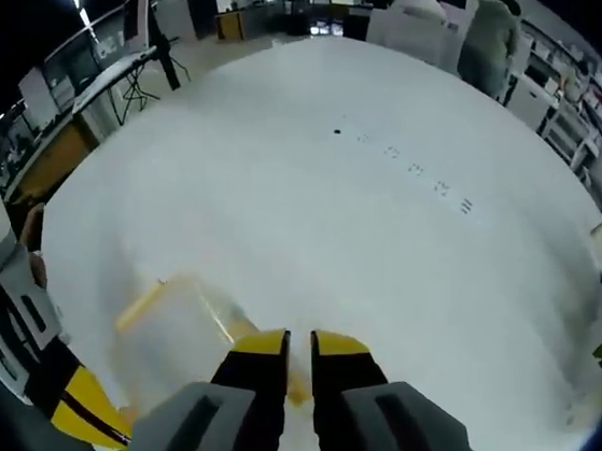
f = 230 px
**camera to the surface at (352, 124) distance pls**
roughly 328 mm

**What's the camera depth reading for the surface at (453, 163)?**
roughly 281 mm

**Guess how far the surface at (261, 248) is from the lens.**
roughly 226 mm

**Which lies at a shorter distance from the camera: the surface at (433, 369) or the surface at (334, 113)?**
the surface at (433, 369)

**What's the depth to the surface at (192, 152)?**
roughly 317 mm

